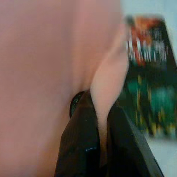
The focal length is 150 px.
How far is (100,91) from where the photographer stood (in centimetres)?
8.0

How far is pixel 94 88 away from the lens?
0.082 meters

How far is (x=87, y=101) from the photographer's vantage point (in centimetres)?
7.4

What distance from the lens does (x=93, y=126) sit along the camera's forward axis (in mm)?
62

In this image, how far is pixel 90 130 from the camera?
6.0 centimetres

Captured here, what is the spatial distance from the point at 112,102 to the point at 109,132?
0.054 feet

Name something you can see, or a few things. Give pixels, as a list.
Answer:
- pink cloth [21, 73]

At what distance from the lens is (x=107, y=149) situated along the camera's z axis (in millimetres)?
65

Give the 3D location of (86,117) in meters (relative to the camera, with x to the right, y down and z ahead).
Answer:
(-0.001, 0.013, 0.065)

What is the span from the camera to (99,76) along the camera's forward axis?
0.086 metres

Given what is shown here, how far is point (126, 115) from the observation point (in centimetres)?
6.8

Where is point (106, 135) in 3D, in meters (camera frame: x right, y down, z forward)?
(0.008, 0.021, 0.066)
